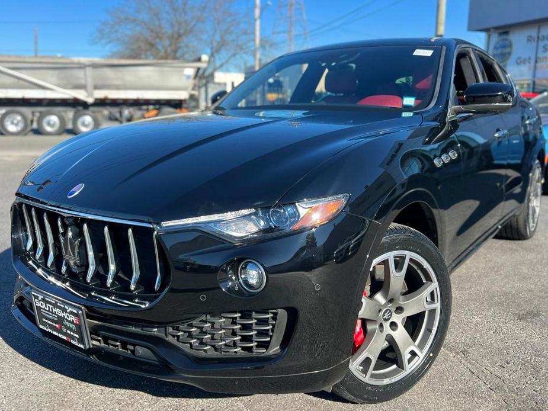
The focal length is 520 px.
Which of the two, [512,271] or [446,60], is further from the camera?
[512,271]

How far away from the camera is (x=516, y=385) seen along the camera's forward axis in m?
2.54

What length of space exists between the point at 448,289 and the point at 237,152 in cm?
123

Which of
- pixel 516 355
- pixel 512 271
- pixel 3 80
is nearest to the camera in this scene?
pixel 516 355

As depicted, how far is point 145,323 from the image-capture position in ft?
6.54

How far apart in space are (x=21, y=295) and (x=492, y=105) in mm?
2838

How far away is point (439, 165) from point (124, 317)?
1.70m

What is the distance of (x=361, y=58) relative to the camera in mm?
3717

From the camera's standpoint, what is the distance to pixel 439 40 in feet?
11.8

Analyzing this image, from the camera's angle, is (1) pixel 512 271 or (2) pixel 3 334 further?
(1) pixel 512 271

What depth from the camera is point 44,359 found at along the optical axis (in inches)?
109

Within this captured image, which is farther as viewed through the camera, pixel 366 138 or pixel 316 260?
pixel 366 138

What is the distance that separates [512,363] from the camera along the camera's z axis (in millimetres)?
2752

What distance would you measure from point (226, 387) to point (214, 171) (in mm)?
861

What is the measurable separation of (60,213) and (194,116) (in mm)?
1478

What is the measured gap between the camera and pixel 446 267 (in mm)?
2623

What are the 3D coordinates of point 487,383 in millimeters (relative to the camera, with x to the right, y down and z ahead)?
(1058, 881, 2553)

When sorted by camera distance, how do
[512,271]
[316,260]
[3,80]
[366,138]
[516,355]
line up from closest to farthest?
[316,260]
[366,138]
[516,355]
[512,271]
[3,80]

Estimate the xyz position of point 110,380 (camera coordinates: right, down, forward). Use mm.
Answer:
(-812, 869, 2561)

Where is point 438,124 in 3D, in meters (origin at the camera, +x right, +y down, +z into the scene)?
(0.90, -0.44, 2.82)

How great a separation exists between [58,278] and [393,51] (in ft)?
8.72

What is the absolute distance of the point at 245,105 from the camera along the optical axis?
389 cm

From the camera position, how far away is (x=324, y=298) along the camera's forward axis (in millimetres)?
1955
